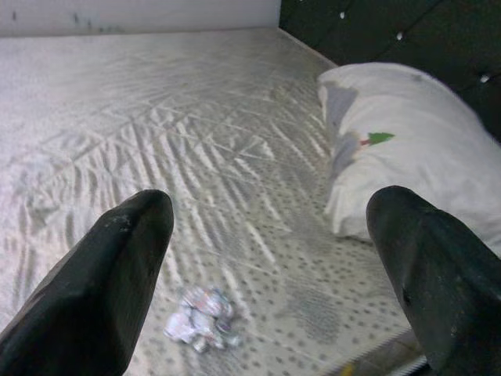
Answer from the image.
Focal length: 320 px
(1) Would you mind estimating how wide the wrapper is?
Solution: 9.1 centimeters.
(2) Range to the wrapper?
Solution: 39.9 centimeters.
